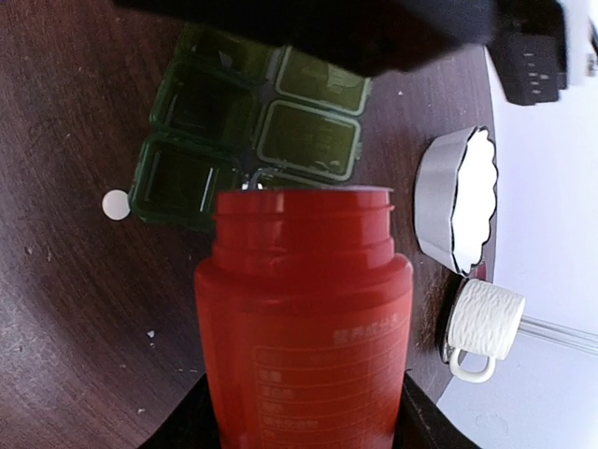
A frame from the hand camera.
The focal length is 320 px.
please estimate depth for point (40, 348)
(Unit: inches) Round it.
Approximately 4 in.
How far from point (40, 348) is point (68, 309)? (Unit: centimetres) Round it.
Approximately 2 cm.
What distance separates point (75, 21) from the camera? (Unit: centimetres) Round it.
Approximately 8 cm.
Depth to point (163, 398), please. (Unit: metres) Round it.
Approximately 0.13 m.
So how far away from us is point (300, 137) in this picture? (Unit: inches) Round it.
Approximately 5 in.
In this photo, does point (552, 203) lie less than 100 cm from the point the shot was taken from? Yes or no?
Yes.
